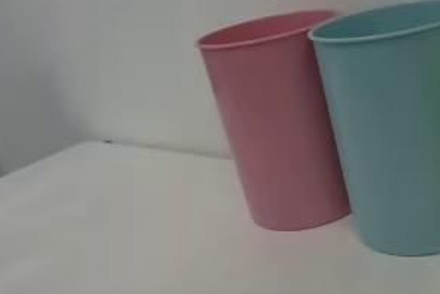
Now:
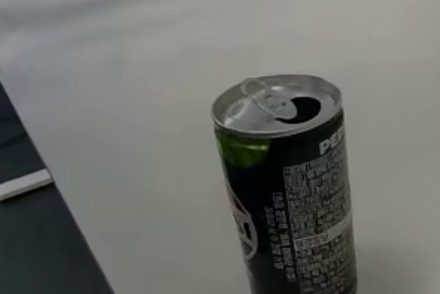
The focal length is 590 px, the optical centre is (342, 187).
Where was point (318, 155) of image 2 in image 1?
out of view
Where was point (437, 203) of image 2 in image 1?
out of view
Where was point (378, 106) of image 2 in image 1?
out of view
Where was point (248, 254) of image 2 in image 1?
out of view
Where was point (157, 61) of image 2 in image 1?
out of view
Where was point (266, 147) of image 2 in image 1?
out of view
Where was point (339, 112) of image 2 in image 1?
out of view
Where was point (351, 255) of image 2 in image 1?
out of view
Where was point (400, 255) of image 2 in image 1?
out of view
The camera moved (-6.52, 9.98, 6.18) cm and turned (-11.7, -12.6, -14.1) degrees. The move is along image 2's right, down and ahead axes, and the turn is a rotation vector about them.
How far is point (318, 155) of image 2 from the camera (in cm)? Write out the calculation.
In image 1: out of view, so can't triangulate
Depth by eye: about 22.5 cm
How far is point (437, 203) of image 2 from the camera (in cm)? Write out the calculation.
In image 1: out of view, so can't triangulate
Depth by eye: about 34.2 cm
